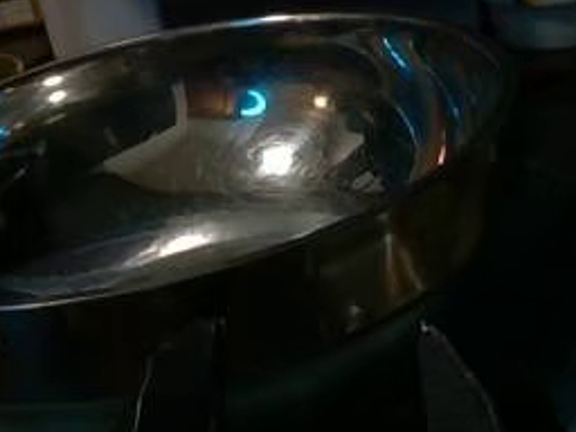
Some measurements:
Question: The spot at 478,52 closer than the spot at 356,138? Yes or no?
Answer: Yes

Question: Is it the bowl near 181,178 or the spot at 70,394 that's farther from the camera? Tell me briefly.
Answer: Farther: the bowl near 181,178

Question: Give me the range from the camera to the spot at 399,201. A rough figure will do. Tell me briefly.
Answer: Estimated at 6 inches.

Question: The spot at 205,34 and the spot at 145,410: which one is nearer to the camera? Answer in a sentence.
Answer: The spot at 145,410 is in front.

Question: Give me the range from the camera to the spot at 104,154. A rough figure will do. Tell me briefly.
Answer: Looks like 10 inches.

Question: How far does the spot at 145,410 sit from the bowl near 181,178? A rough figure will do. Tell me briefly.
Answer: Around 7 inches, point to point.

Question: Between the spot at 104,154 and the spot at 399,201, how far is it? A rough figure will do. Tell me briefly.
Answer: About 5 inches.

